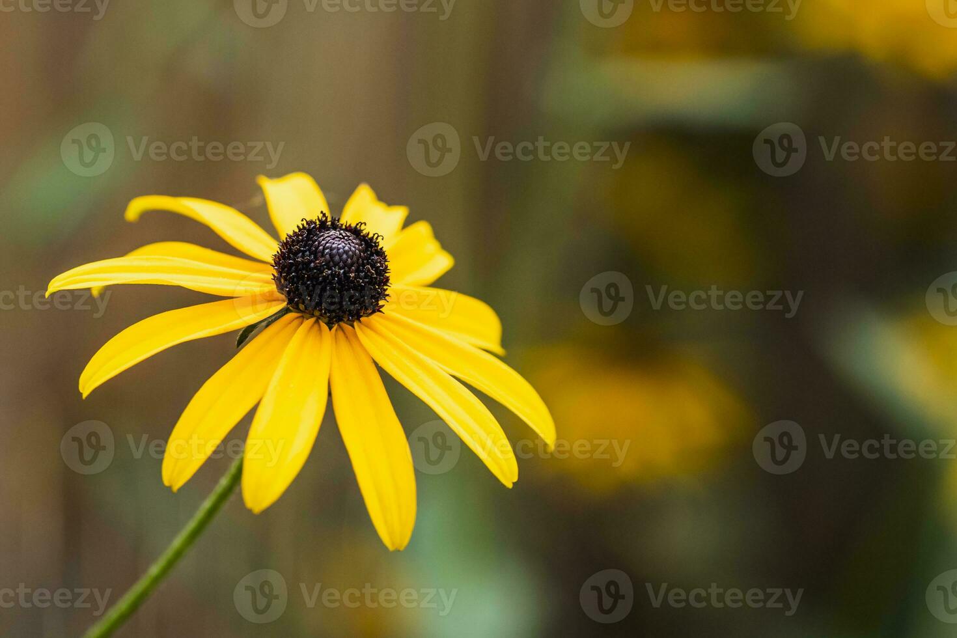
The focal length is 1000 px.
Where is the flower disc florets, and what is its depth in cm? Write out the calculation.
Pixel: (332, 271)
Endpoints: (277, 252), (388, 289)
Apparent size = sqrt((388 - 277)^2 + (289 - 252)^2) = 117 px
Real size: about 1.7 cm
Distance from the camera = focal length * real size / apparent size = 1000 * 1.7 / 117 = 14.5 cm
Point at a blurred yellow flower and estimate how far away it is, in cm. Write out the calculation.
Pixel: (637, 417)
Endpoints: (541, 394), (752, 428)
Apparent size = sqrt((752 - 541)^2 + (428 - 394)^2) = 214 px
Real size: about 5.6 cm
Distance from the camera = focal length * real size / apparent size = 1000 * 5.6 / 214 = 26.2 cm
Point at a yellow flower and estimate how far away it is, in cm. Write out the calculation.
Pixel: (319, 342)
Endpoints: (73, 269), (552, 426)
Apparent size = sqrt((552 - 73)^2 + (426 - 269)^2) = 504 px
Real size: about 6.8 cm
Distance from the camera = focal length * real size / apparent size = 1000 * 6.8 / 504 = 13.5 cm
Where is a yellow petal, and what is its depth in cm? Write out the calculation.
Pixel: (164, 275)
Endpoints: (55, 277), (271, 279)
Apparent size = sqrt((271 - 55)^2 + (279 - 277)^2) = 216 px
Real size: about 2.8 cm
Distance from the camera = focal length * real size / apparent size = 1000 * 2.8 / 216 = 13.0 cm
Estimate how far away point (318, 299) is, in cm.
13.9
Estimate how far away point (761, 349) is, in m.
0.258
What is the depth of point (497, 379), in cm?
13.8
